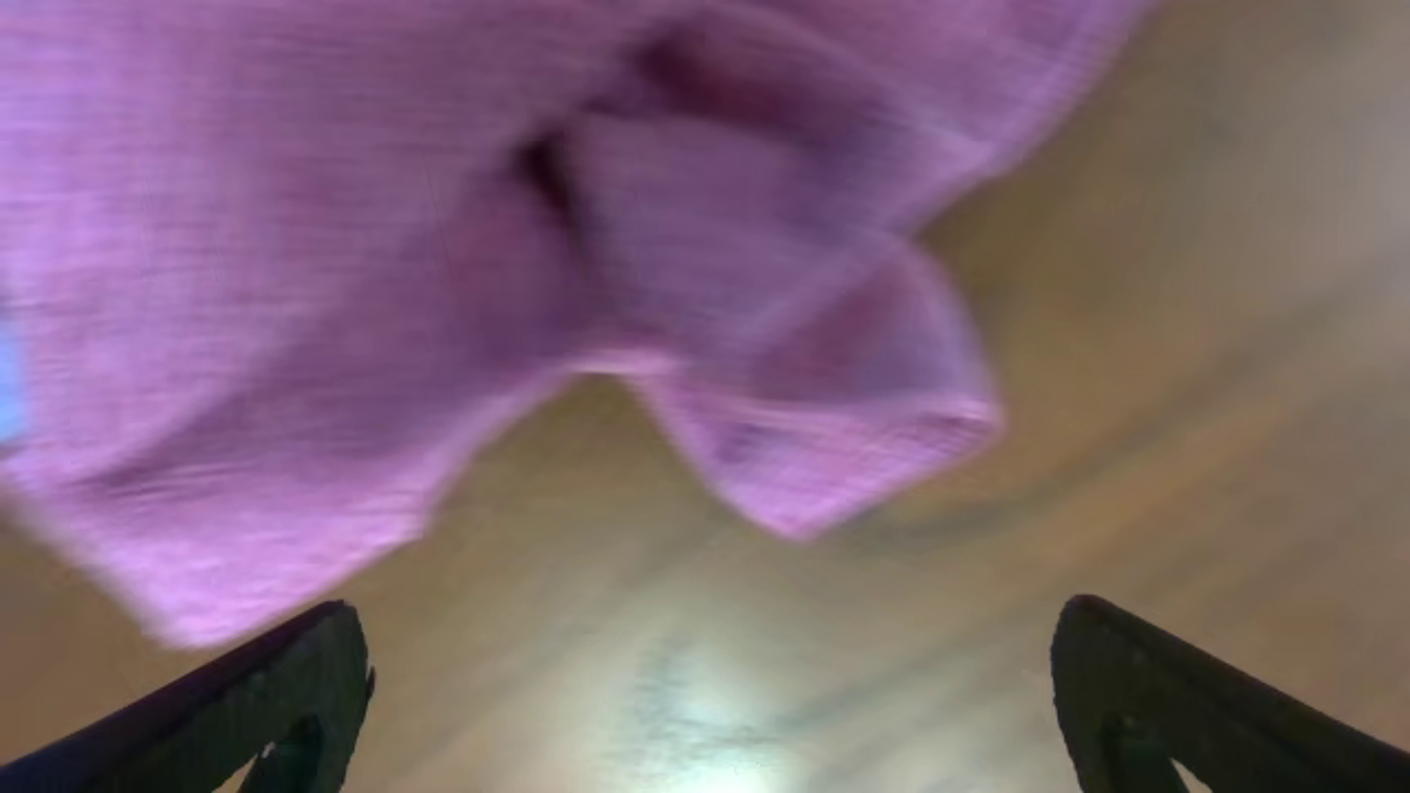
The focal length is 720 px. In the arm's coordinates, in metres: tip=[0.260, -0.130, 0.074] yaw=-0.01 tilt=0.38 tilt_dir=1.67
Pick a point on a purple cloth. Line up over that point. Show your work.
Purple cloth: at (380, 210)
Going straight down, the gripper lands at: (714, 514)
Offset right in the picture ≈ -0.060 m
Offset up in the picture ≈ 0.065 m
Picture right, in the arm's axes = (cos(yaw), sin(yaw)) = (cos(-0.01), sin(-0.01)) = (1.000, -0.010)
Picture up, in the arm's axes = (-sin(yaw), cos(yaw)) = (0.010, 1.000)
Move = offset right × picture right + offset up × picture up = -0.060 × (1.000, -0.010) + 0.065 × (0.010, 1.000) = (-0.059, 0.066) m
Target = tip + move = (0.260, -0.130) + (-0.059, 0.066) = (0.201, -0.064) m
Length of the move = √((-0.059)² + 0.066²) = 0.089 m
Lined up before moving (within 0.02 m)? 0.089 ≥ 0.02, so no
